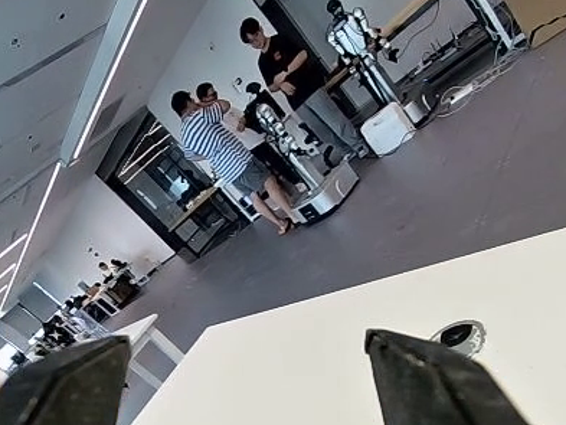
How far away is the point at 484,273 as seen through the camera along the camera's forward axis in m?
0.406

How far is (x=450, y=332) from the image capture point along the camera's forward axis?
1.204 ft

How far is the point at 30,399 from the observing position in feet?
0.199

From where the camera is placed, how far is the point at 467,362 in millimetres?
74

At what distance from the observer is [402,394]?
0.078m

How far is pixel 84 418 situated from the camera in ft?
0.227

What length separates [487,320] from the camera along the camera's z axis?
1.162 ft

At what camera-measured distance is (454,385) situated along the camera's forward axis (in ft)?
0.219

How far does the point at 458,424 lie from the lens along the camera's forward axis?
6.2 centimetres
